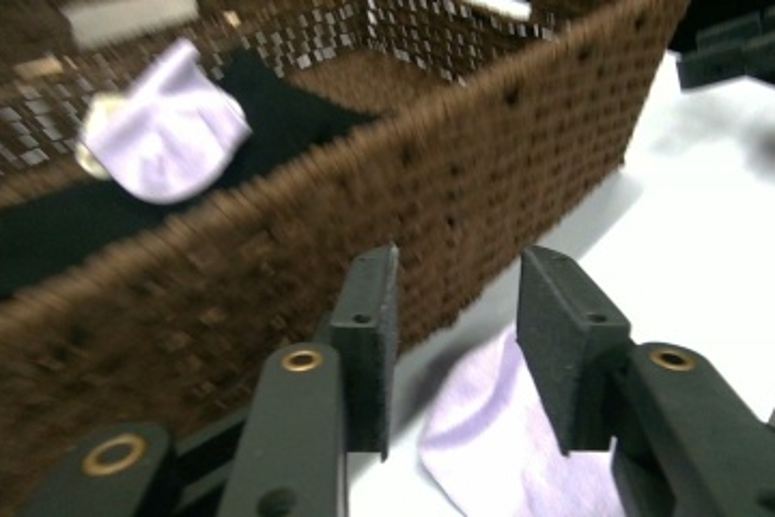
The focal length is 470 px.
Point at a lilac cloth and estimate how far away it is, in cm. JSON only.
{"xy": [164, 145], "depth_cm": 25.0}
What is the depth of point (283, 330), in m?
0.139
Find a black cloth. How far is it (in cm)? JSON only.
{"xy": [61, 227], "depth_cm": 23.6}
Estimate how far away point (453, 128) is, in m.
0.144
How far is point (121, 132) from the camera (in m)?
0.246
